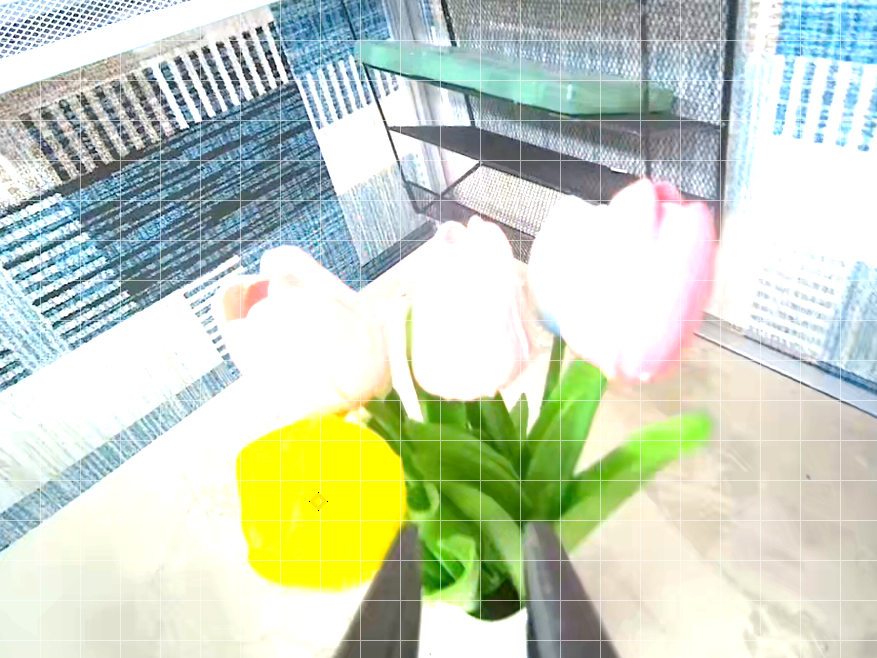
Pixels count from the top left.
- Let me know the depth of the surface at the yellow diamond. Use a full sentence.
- In camera coordinates, the surface at the yellow diamond has a depth of 9.9 cm.
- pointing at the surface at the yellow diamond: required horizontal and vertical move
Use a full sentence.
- The end effector points straight at the surface at the yellow diamond after shifting 3.0 cm to the left and 0.6 cm up.
